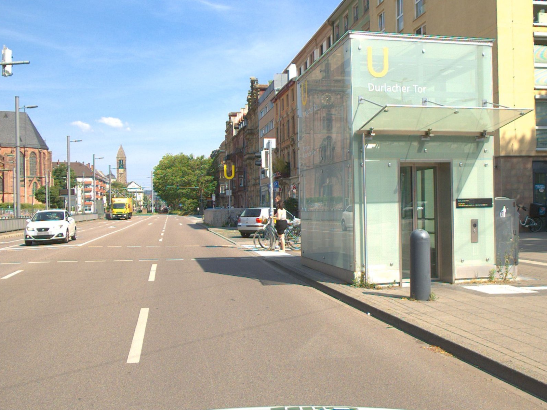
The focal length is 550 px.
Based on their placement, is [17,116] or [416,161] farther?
[17,116]

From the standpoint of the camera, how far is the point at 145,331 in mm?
6812

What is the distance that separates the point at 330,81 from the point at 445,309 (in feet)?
16.6

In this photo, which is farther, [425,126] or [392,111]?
[425,126]

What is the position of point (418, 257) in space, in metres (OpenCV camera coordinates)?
(2.12, 0.73, 8.06)

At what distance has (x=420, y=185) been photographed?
10.3 metres

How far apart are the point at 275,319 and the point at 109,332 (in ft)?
6.97

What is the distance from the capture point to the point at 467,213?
10.0m

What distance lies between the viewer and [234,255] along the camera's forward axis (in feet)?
54.3

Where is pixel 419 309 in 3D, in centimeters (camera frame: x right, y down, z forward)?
(197, 133, 738)

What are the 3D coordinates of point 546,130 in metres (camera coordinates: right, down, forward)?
(12.44, -3.24, 24.89)

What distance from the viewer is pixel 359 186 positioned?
9.56 m

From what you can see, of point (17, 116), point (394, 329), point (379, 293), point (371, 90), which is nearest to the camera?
point (394, 329)

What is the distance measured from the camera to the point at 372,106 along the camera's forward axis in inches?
379

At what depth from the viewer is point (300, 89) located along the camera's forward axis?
41.5 feet

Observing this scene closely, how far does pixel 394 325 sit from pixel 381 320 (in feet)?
0.65

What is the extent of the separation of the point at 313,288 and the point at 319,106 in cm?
367

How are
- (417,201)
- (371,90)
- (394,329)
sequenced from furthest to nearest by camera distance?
(417,201) → (371,90) → (394,329)

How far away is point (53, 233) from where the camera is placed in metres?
23.0

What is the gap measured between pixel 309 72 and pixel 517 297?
619cm

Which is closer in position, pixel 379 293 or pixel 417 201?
pixel 379 293

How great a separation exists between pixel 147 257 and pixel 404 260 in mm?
8791

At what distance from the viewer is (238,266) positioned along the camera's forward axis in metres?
13.6
